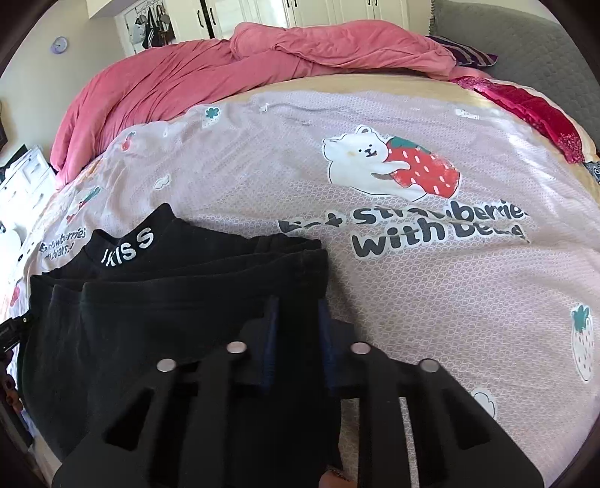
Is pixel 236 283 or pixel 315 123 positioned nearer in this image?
pixel 236 283

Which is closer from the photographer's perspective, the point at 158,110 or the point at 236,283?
the point at 236,283

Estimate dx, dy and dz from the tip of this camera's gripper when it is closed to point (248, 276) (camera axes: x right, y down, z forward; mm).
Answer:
(-31, -18, 9)

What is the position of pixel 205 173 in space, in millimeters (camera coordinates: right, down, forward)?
(-121, -96, 274)

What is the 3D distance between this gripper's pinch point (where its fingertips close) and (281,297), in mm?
13

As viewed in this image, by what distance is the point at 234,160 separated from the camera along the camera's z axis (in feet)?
0.92

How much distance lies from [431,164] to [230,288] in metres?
0.23

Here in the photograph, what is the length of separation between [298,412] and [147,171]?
1.302 ft

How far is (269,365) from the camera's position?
0.228 ft

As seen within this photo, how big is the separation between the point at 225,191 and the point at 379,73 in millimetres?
803

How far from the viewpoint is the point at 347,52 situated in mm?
595

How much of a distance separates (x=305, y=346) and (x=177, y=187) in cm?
25.7

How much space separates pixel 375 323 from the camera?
0.412 feet

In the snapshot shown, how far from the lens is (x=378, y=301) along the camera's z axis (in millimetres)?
134

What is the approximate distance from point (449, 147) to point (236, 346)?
0.31 meters

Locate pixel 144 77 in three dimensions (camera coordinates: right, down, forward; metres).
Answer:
(-0.588, -0.649, 0.549)

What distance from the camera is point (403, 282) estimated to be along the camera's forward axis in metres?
0.14

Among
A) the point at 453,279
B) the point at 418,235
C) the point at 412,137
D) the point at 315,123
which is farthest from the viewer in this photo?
the point at 315,123

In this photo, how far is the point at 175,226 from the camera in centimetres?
18.9

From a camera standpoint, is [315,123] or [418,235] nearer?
[418,235]

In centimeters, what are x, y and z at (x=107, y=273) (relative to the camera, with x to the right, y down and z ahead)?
(-20.5, 2.9, 18.3)

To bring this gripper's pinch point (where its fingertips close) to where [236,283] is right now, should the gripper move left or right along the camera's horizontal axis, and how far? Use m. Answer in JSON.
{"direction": "left", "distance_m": 0.039}

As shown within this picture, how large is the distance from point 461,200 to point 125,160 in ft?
1.91

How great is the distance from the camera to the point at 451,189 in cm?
18.0

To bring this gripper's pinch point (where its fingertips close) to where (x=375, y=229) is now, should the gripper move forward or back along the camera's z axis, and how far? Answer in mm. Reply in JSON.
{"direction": "forward", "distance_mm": 38}

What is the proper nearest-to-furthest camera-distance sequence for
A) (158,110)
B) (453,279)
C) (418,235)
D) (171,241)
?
(453,279) < (418,235) < (171,241) < (158,110)

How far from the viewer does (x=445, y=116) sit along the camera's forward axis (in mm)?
298
